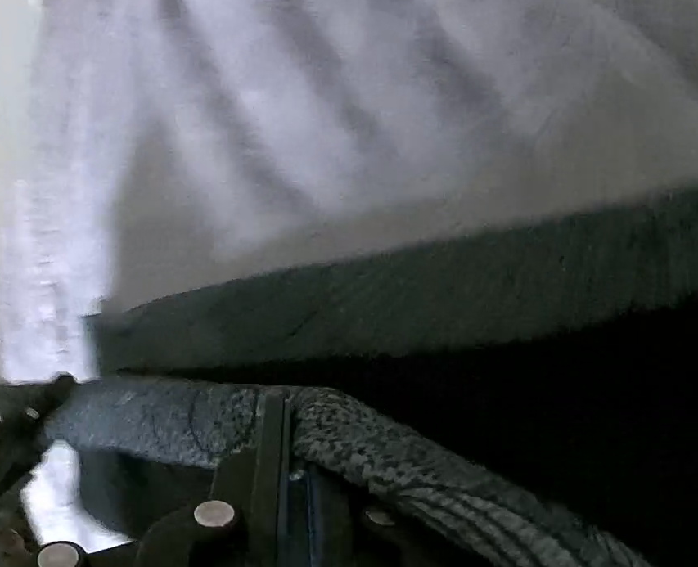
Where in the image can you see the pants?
(469, 254)

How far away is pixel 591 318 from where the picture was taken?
133mm

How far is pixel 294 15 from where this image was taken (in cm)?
24.3

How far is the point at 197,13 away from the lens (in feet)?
1.014

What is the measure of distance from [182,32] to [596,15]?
292mm

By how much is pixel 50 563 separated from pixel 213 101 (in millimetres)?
279

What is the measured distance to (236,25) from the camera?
27.7cm

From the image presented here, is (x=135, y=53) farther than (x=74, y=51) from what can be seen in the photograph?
No

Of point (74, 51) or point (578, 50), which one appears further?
point (74, 51)

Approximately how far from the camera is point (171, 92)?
327mm

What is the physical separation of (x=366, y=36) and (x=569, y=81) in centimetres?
10.4

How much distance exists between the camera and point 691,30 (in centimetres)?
11.1

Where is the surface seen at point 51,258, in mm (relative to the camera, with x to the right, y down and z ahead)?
(-342, -29, 511)

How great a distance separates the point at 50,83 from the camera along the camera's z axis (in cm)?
57.4

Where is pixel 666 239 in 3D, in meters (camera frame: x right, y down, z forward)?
(0.088, -0.012, 0.119)

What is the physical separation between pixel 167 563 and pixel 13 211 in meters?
0.763

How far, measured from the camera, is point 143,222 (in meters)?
0.343

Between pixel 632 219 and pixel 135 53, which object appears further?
pixel 135 53
